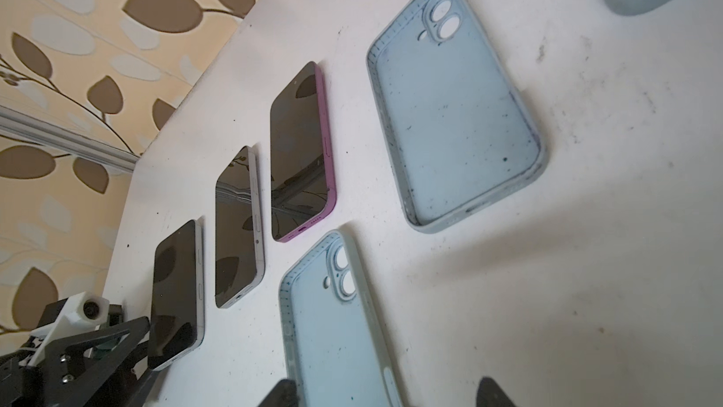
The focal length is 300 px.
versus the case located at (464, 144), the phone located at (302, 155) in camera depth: farther
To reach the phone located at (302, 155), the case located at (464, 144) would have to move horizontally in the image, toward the left.
